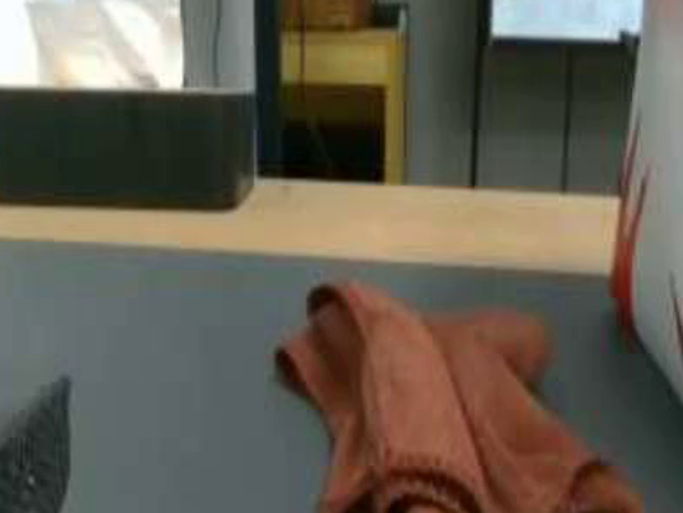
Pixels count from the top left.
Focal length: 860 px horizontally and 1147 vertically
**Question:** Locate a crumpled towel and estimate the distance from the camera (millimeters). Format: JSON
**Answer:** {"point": [454, 456], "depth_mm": 281}

